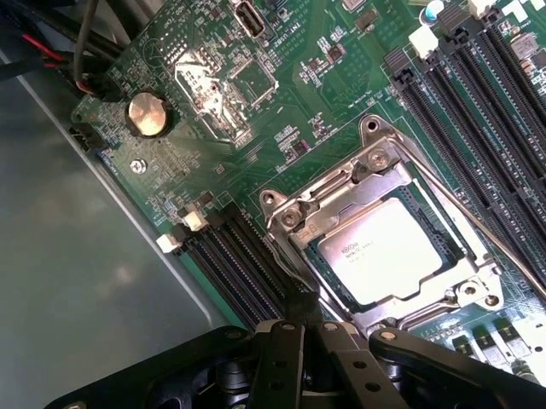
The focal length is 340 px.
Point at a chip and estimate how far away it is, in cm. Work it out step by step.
Position in the image: (388, 250)
Edges: (343, 283), (422, 229)
Size in pixels = √((422 - 343)² + (283 - 229)²) = 96 px
True size ≈ 4.2 cm
Distance from the camera = focal length · true size / size in pixels = 340 · 4.2 / 96 = 14.9 cm
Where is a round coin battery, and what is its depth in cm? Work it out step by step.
Position in the image: (146, 112)
Edges: (128, 105), (169, 125)
Size in pixels = √((169 - 128)² + (125 - 105)²) = 46 px
True size ≈ 2.2 cm
Distance from the camera = focal length · true size / size in pixels = 340 · 2.2 / 46 = 16.3 cm
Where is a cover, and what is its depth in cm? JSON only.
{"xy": [366, 192], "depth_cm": 14.0}
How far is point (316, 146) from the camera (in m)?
0.147
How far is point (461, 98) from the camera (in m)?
0.126
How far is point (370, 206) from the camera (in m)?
0.142
